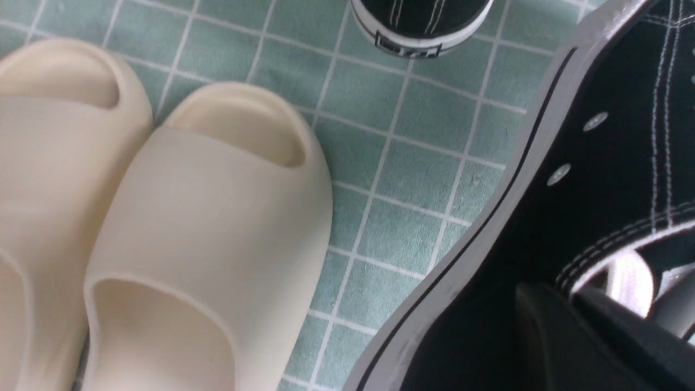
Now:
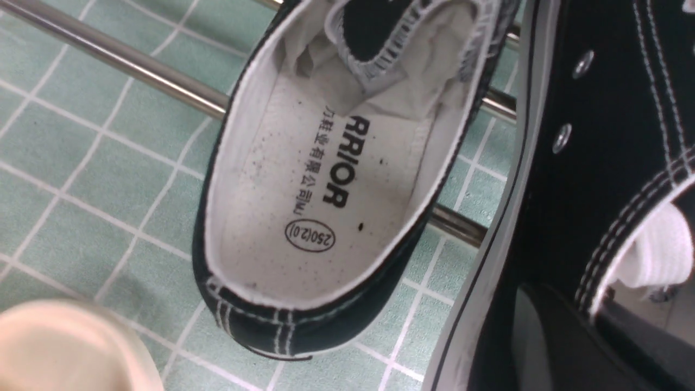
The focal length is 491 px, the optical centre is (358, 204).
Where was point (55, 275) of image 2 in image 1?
[208, 74]
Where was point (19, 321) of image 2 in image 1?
[202, 100]
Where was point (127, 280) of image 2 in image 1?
[263, 71]
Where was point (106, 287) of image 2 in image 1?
[249, 78]
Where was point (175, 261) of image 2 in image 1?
[295, 53]
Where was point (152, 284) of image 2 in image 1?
[282, 72]
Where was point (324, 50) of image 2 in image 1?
out of view
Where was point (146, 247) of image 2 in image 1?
[271, 45]
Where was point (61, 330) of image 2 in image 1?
[233, 103]
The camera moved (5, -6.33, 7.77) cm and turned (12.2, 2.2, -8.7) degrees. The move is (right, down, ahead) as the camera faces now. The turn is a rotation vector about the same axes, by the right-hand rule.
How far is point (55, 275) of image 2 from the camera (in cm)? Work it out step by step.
In image 1: (208, 74)
Lens distortion: small
With the camera's turn undone = (208, 74) rotated by (-12.2, -2.2, 8.7) degrees = (206, 158)
Disparity in x = 206 - 55 = 151 px
Pixels from centre = 206 - 358 = -152 px
Depth = (focal length * move right - pixels from centre * move ahead) / disparity = (491 * 5 - (-152) * 7.77) / 151 = (2455 - (-1181.04)) / 151 = 3636.04 / 151 = 24.1 cm
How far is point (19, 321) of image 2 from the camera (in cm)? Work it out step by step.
In image 1: (202, 100)
Lens distortion: small
With the camera's turn undone = (202, 100) rotated by (-12.2, -2.2, 8.7) degrees = (195, 182)
Disparity in x = 195 - 19 = 176 px
Pixels from centre = 195 - 358 = -163 px
Depth = (focal length * move right - pixels from centre * move ahead) / disparity = (491 * 5 - (-163) * 7.77) / 176 = (2455 - (-1266.51)) / 176 = 3721.51 / 176 = 21.1 cm
